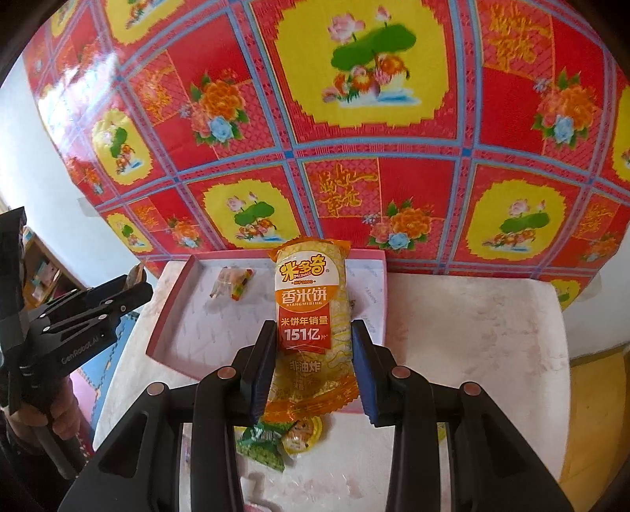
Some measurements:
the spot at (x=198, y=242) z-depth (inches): 13
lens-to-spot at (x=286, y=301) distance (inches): 5
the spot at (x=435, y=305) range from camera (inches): 9
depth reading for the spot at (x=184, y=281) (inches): 13
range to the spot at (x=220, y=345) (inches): 10
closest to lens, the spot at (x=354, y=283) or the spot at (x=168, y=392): spot at (x=168, y=392)
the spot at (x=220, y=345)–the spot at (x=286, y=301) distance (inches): 8
